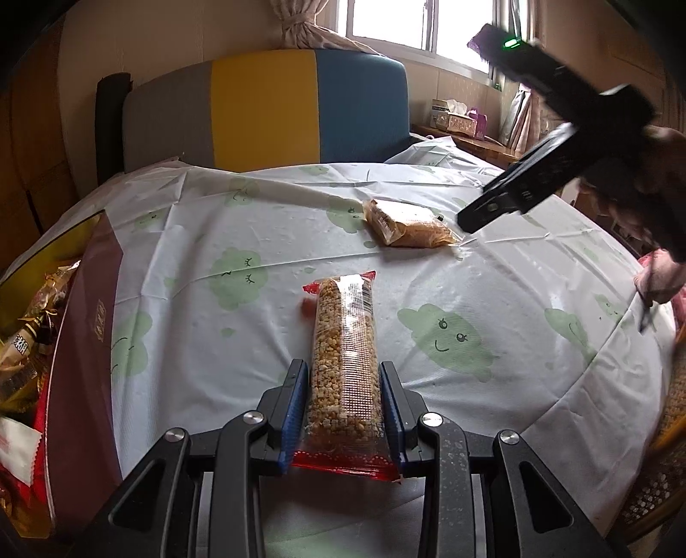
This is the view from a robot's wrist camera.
> For my lab report, what is the width of the long cereal bar, in mm? Answer in JSON.
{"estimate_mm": 27}
